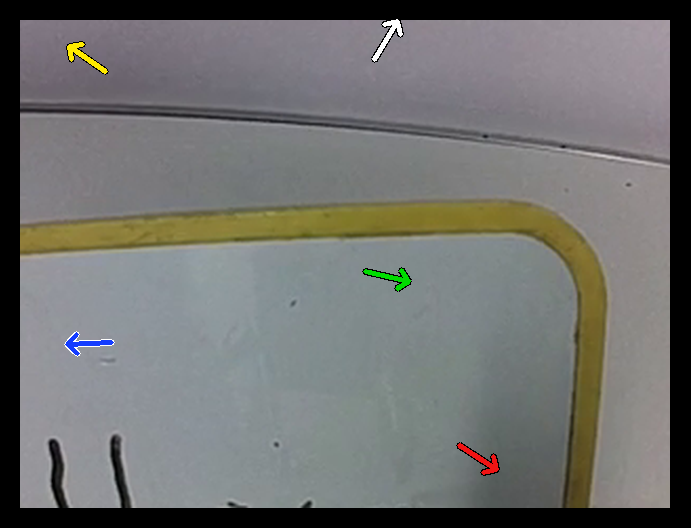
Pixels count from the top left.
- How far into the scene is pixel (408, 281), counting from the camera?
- 14.1 cm
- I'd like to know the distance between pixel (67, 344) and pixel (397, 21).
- 46.1 cm
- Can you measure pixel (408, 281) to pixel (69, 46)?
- 65.2 cm
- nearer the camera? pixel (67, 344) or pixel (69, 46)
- Pixel (67, 344)
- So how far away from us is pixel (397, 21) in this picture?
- 54.7 cm
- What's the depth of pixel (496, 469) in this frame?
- 14.9 cm
